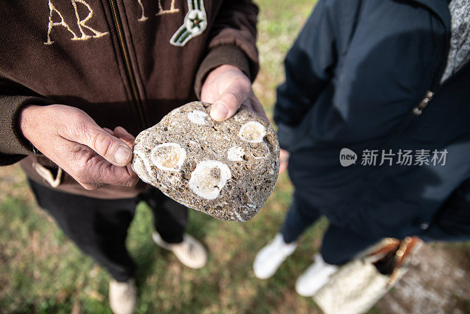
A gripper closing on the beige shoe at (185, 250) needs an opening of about 9.4 cm.
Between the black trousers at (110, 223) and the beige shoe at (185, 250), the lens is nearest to the black trousers.
